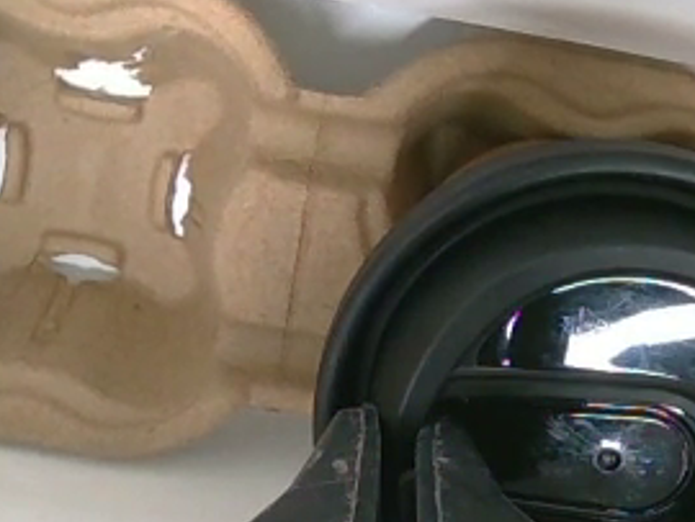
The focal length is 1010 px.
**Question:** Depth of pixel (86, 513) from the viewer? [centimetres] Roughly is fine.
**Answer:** ~21 cm

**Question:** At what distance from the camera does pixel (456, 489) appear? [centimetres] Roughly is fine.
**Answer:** ~11 cm

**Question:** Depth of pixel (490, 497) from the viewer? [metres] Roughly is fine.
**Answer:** ~0.10 m

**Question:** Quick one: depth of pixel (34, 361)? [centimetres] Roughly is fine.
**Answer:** ~22 cm

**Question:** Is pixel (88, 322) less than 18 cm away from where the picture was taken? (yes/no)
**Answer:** no

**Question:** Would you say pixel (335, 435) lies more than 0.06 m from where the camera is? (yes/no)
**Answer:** yes

